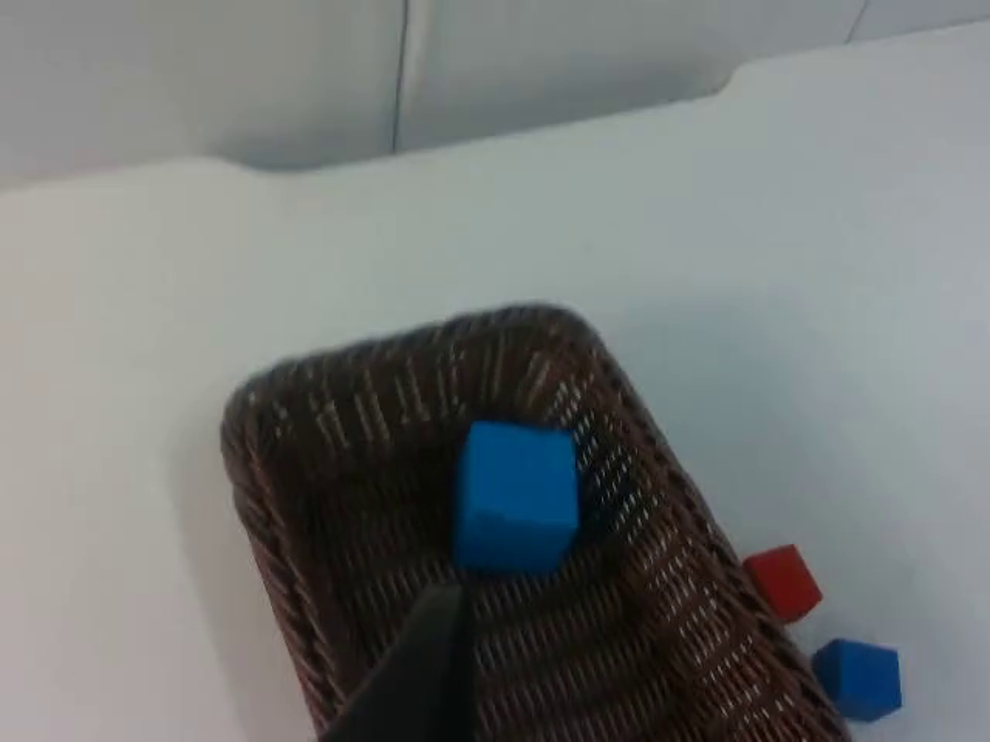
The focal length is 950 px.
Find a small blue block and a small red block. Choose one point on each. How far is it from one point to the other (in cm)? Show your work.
Small blue block: at (517, 472), depth ~ 42.6 cm
Small red block: at (778, 571), depth ~ 46.3 cm
Gap across the image ~ 13.7 cm
Depth gap = 46.3 - 42.6 = 3.7 cm
Straight-line distance = sqrt(gap across the image**2 + depth gap**2) = sqrt(13.7**2 + 3.7**2) = 14.2 cm
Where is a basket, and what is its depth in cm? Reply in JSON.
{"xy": [647, 640], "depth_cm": 45.3}
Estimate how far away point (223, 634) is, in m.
0.431
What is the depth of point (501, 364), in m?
0.488
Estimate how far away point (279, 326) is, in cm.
53.3
